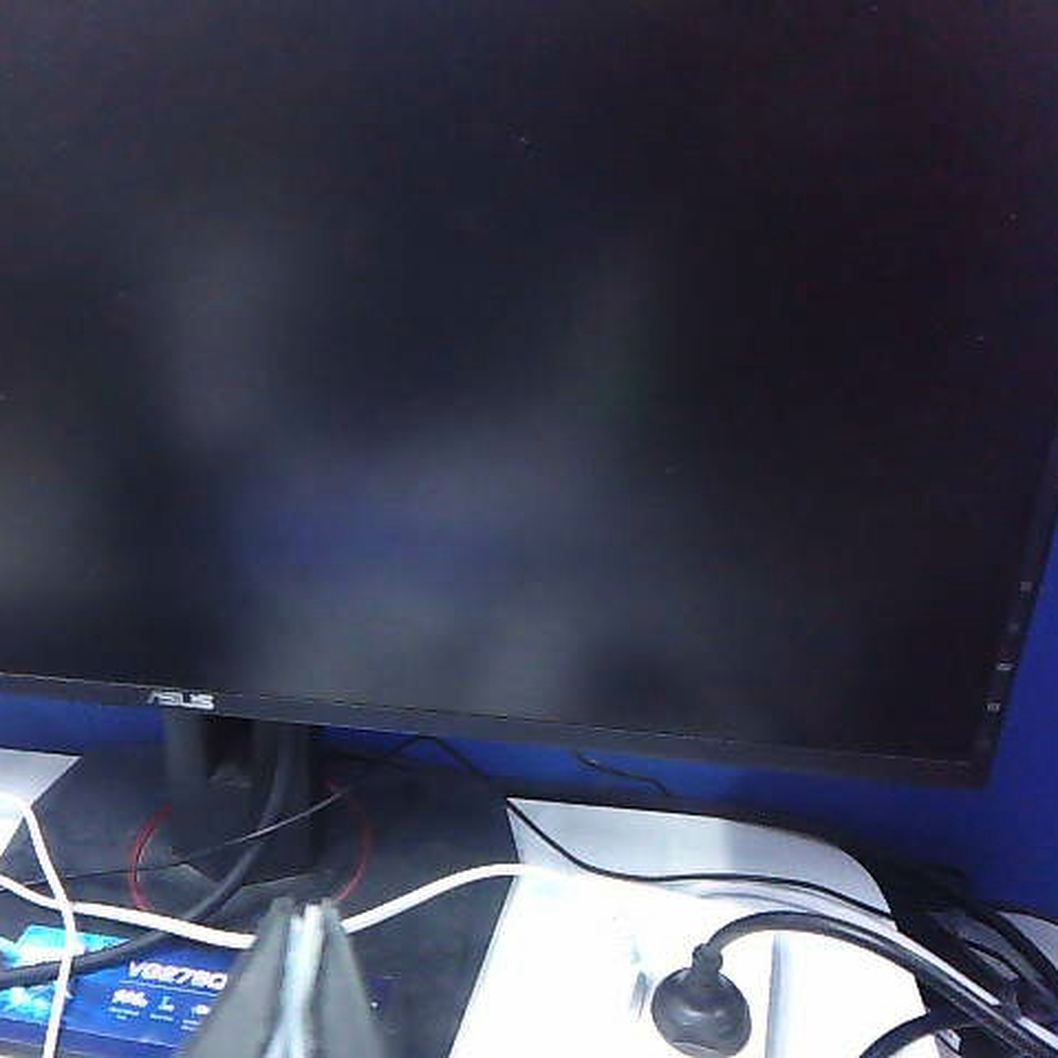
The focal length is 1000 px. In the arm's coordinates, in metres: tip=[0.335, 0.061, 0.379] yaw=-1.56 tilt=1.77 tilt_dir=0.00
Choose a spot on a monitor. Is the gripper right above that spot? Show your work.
Monitor: at (384, 353)
Going straight down, the gripper lands: below the picture
Error right in the picture ≈ -0.001 m
Error up in the picture ≈ 0.267 m
Picture right, in the arm's axes = (cos(yaw), sin(yaw)) = (cos(-1.56), sin(-1.56)) = (0.011, -1.000)
Picture up, in the arm's axes = (-sin(yaw), cos(yaw)) = (1.000, 0.011)
Move = error right * picture right + error up * picture up = -0.001 * (0.011, -1.000) + 0.267 * (1.000, 0.011) = (0.267, 0.004) m
New position = tip + move = (0.335, 0.061) + (0.267, 0.004) = (0.602, 0.065) m
Distance to move = sqrt(0.267^2 + 0.004^2) = 0.267 m
Lined up (within 0.02 m)? 0.267 >= 0.02, so no
